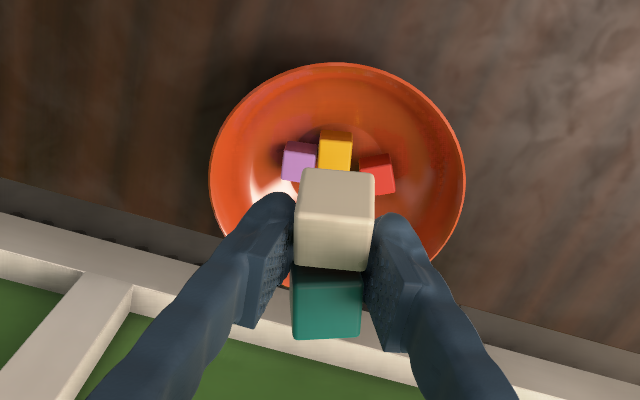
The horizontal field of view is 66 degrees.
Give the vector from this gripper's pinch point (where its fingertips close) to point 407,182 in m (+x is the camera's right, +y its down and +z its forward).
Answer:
(0.064, -0.029, 0.201)

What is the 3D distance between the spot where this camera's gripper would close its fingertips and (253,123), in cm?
19.8

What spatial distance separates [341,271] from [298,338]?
2.8cm

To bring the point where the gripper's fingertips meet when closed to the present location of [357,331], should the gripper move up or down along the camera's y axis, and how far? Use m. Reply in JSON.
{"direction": "down", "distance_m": 0.030}

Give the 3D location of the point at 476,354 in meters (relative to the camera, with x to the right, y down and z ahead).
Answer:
(0.037, 0.037, 0.117)

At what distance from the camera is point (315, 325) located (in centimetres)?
16.7

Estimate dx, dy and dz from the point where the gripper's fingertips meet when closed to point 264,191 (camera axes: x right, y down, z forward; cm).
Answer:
(-4.7, -2.3, 21.0)

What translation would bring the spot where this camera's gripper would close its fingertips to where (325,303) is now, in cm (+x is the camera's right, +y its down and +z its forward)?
(-0.1, 1.9, -1.2)

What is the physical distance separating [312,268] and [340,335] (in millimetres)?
25

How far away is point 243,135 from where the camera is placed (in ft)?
1.166

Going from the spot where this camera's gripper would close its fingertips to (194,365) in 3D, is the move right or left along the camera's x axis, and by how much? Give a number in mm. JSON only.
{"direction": "left", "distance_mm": 31}

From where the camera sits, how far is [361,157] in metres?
0.377

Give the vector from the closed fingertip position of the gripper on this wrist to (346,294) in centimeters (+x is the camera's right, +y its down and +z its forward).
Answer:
(0.6, 1.6, -1.3)

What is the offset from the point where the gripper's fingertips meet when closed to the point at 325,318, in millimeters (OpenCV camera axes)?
(-1, 25, -10)

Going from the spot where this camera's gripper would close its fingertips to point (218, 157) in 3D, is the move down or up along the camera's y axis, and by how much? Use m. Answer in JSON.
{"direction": "up", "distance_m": 0.045}

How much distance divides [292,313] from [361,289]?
0.082ft

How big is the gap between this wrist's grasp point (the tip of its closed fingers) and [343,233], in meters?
0.030

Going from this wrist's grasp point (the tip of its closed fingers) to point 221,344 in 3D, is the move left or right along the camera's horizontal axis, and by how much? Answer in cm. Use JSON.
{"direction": "left", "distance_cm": 2.9}

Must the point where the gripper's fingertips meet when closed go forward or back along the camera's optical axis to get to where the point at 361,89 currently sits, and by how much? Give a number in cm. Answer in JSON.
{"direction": "forward", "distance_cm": 16.7}

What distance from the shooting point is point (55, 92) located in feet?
1.230
